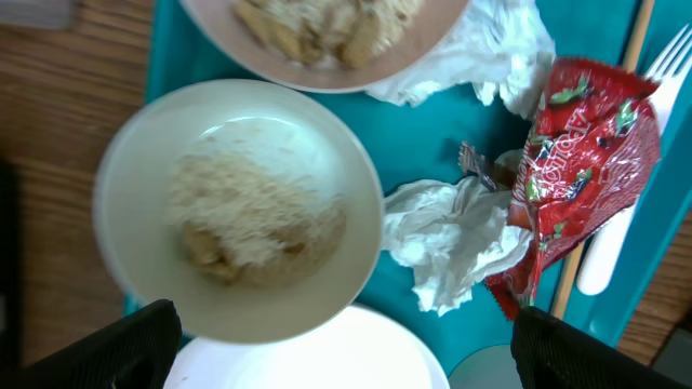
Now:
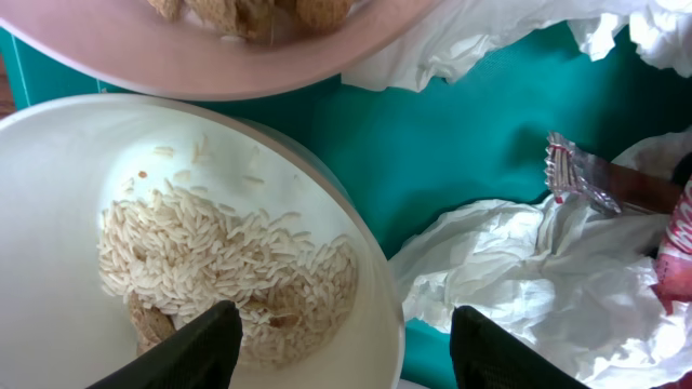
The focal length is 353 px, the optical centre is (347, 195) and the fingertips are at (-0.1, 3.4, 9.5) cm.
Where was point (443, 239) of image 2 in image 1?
[401, 200]
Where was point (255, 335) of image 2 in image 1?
[271, 259]
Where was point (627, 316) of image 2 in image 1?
[493, 234]
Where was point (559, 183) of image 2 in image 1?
[465, 165]
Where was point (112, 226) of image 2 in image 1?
[184, 170]
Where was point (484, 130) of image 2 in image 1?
[428, 137]
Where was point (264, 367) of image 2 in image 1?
[273, 284]
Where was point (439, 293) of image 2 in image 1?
[395, 233]
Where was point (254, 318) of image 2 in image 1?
[274, 244]
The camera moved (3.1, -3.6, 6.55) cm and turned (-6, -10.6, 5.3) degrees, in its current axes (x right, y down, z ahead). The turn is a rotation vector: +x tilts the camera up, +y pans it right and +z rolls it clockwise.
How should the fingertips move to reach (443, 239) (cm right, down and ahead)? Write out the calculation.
Same point in image 1: (401, 200)
Lens distortion: small
Without the rotation = (401, 200) rotated by (6, 10.6, -5.3) degrees = (469, 154)
Shift in y = 154 - 239 = -85 px
Pixels from centre = 154 - 195 = -41 px
Depth = (focal length · move down - pixels from centre · move ahead) / shift = (353 · (-3.6) - (-41) · 6.55) / (-85) = (-1270.8 - (-268.55)) / (-85) = -1002.25 / (-85) = 11.8 cm
Right of the camera = (x - centre x) · depth / focal length = (443 - 347) · 11.8 / 353 = 3.2 cm
Down from the camera = (y - centre y) · depth / focal length = (239 - 195) · 11.8 / 353 = 1.5 cm
From the fingertips = (right, down, depth) - fingertips = (3.2, 1.5, 11.8) - (-0.1, 3.4, 9.5) = (3.3, -1.9, 2.3) cm
Between the fingers? no
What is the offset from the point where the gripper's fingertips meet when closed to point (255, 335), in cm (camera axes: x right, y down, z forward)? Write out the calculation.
Same point in image 1: (271, 259)
Lens distortion: small
Without the rotation = (271, 259) rotated by (6, 10.6, -5.3) degrees = (342, 224)
Shift in y = 224 - 335 = -111 px
Pixels from centre = 224 - 195 = 29 px
Depth = (focal length · move down - pixels from centre · move ahead) / shift = (353 · (-3.6) - 29 · 6.55) / (-111) = (-1270.8 - 189.95) / (-111) = -1460.75 / (-111) = 13.2 cm
Right of the camera = (x - centre x) · depth / focal length = (255 - 347) · 13.2 / 353 = -3.4 cm
Down from the camera = (y - centre y) · depth / focal length = (335 - 195) · 13.2 / 353 = 5.2 cm
From the fingertips = (right, down, depth) - fingertips = (-3.4, 5.2, 13.2) - (-0.1, 3.4, 9.5) = (-3.3, 1.8, 3.7) cm
Between the fingers? no
